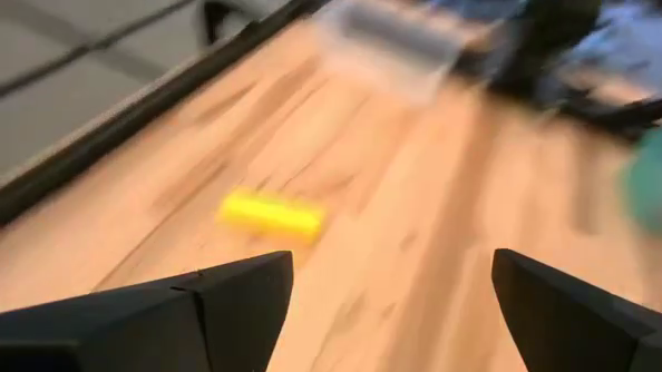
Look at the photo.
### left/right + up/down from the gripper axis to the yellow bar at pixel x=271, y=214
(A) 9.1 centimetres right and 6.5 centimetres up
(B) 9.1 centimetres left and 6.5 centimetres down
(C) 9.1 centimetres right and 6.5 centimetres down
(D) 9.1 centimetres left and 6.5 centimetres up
(B)

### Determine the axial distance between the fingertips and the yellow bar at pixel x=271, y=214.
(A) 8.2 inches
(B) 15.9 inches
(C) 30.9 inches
(A)

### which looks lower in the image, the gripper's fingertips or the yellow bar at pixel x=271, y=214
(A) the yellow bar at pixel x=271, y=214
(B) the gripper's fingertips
(B)

